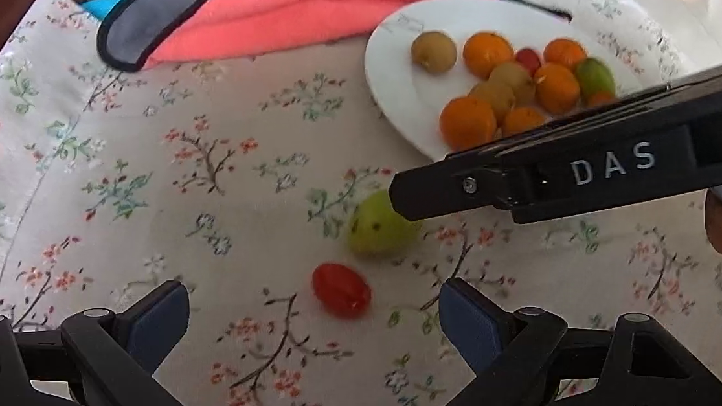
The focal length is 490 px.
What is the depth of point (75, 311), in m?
0.194
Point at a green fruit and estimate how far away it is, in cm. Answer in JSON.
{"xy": [377, 230], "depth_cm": 20.4}
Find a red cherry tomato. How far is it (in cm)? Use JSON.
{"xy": [341, 289], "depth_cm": 19.3}
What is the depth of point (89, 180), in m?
0.247
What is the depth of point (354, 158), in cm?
25.9
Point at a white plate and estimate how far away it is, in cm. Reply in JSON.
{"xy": [410, 96], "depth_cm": 27.9}
